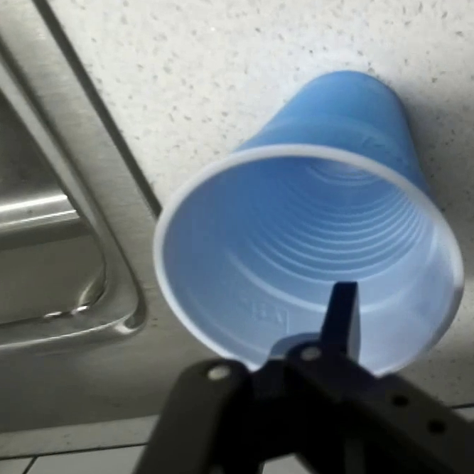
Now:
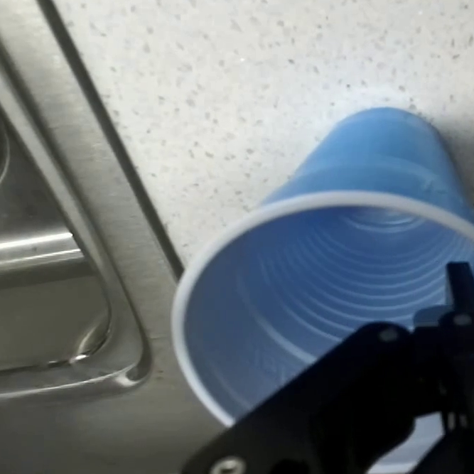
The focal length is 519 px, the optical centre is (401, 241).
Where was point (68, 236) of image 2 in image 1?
[62, 198]
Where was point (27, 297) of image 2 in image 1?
[27, 257]
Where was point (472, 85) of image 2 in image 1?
[423, 49]
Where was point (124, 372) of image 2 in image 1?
[122, 321]
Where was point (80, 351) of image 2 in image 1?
[81, 303]
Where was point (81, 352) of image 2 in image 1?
[81, 304]
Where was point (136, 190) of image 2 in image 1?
[123, 152]
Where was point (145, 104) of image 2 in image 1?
[125, 72]
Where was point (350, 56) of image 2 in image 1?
[311, 24]
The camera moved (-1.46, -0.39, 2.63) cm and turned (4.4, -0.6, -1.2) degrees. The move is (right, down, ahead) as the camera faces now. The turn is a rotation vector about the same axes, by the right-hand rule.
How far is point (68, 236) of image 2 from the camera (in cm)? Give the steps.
Match in image 1: (62, 198)
Lens distortion: small
Without the rotation = (62, 198) rotated by (-4.4, 0.6, 1.2) degrees = (72, 231)
Disparity in y = 231 - 236 = -5 px, too small to triangulate
Depth ≈ 38.4 cm
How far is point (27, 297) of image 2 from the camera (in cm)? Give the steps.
Match in image 1: (27, 257)
Lens distortion: small
Without the rotation = (27, 257) rotated by (-4.4, 0.6, 1.2) degrees = (33, 289)
Disparity in y = 289 - 297 = -8 px, too small to triangulate
Depth ≈ 38.0 cm
